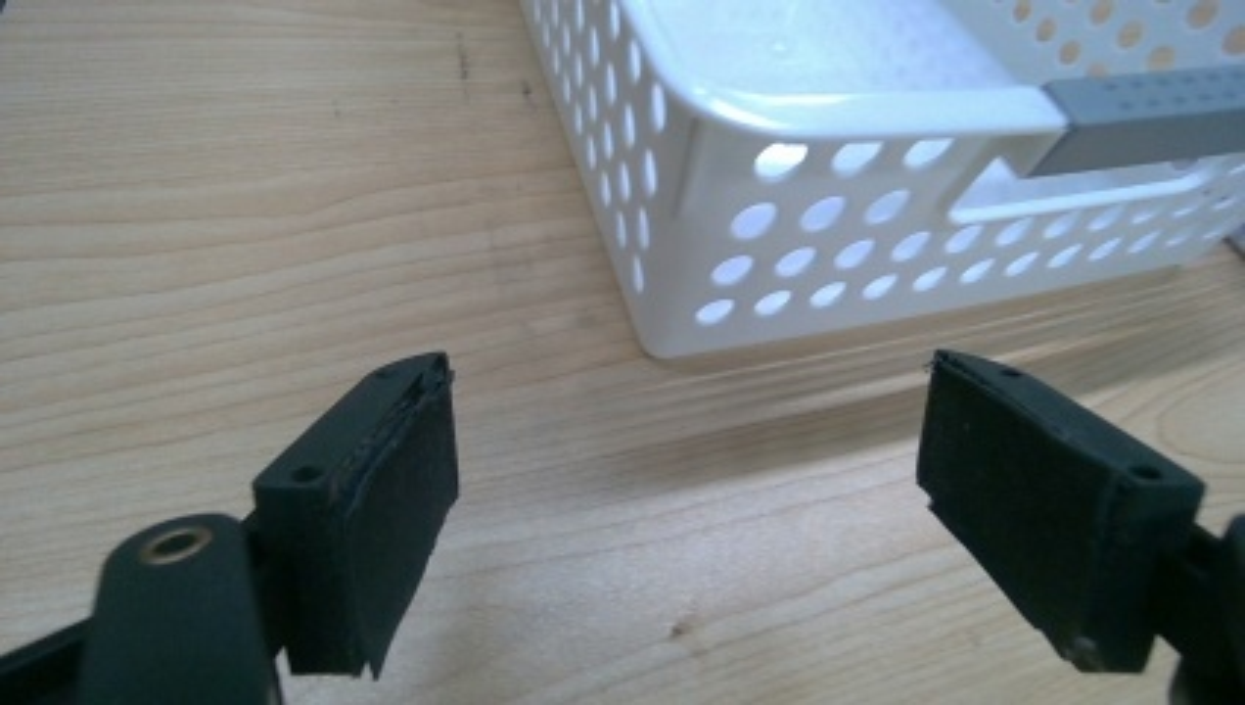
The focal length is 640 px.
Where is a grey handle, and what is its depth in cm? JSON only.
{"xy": [1146, 118], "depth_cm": 10.6}
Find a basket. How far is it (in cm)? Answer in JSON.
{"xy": [867, 163], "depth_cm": 11.2}
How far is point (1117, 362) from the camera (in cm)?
18.5
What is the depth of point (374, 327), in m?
0.163
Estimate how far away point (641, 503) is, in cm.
14.6
